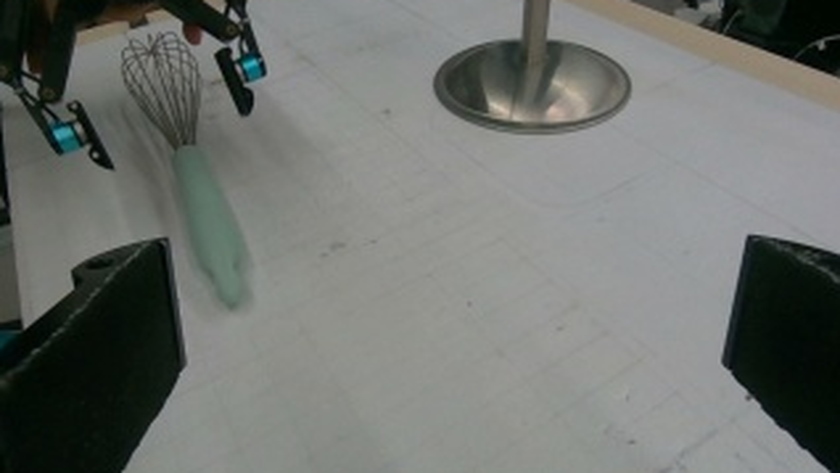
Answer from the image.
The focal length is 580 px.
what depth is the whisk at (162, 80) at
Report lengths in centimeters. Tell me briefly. In camera coordinates, the whisk at (162, 80) has a depth of 48.7 cm.
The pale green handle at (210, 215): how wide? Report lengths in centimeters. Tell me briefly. The pale green handle at (210, 215) measures 2.6 cm across.
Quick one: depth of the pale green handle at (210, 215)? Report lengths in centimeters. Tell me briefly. The camera is separated from the pale green handle at (210, 215) by 32.0 cm.
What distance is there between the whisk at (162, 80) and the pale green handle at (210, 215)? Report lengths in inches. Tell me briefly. Going straight from the whisk at (162, 80) to the pale green handle at (210, 215) covers 8.9 in.
